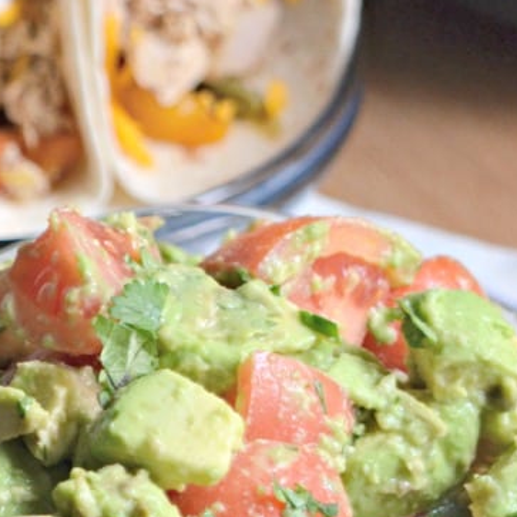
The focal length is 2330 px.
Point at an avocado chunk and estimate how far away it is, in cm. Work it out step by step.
Pixel: (165, 432)
Opposite edges: (90, 427), (242, 435)
Apparent size = sqrt((242 - 90)^2 + (435 - 427)^2) = 152 px
True size: about 2.9 cm
Depth = focal length * true size / apparent size = 2330 * 2.9 / 152 = 44.5 cm
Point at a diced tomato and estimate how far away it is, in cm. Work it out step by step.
Pixel: (324, 267)
Opposite edges: (215, 249), (409, 278)
Apparent size = sqrt((409 - 215)^2 + (278 - 249)^2) = 196 px
True size: about 4.2 cm
Depth = focal length * true size / apparent size = 2330 * 4.2 / 196 = 49.9 cm
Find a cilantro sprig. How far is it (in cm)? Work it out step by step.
Pixel: (131, 332)
Opposite edges: (110, 396), (148, 279)
Apparent size = sqrt((148 - 110)^2 + (396 - 279)^2) = 123 px
True size: about 2.4 cm
Depth = focal length * true size / apparent size = 2330 * 2.4 / 123 = 45.5 cm
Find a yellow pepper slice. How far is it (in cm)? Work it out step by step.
Pixel: (178, 117)
Opposite edges: (114, 98), (230, 126)
Apparent size = sqrt((230 - 114)^2 + (126 - 98)^2) = 119 px
True size: about 3.7 cm
Depth = focal length * true size / apparent size = 2330 * 3.7 / 119 = 72.4 cm
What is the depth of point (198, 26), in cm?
72.1
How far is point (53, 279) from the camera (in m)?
0.471
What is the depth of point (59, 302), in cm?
47.0
